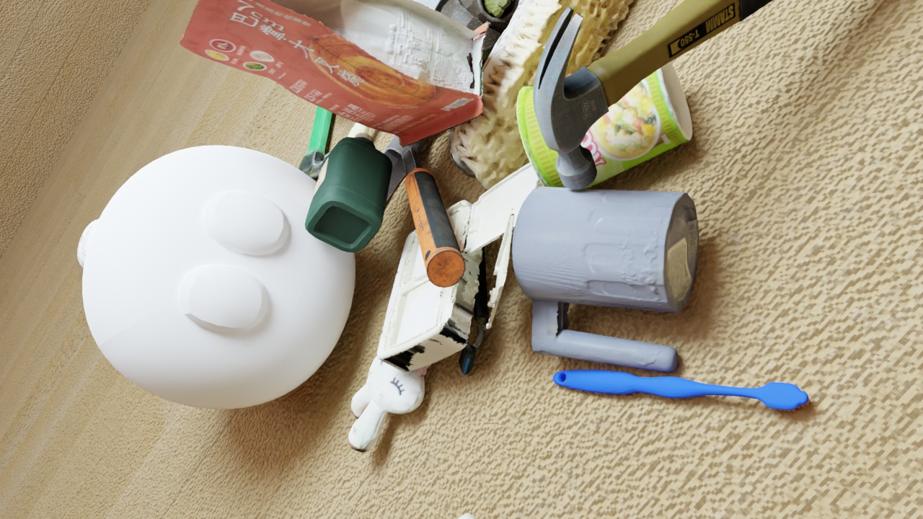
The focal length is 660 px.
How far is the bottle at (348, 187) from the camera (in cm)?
64.2
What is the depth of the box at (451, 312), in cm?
55.2
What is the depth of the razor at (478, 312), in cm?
58.9
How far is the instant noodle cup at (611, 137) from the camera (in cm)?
50.8
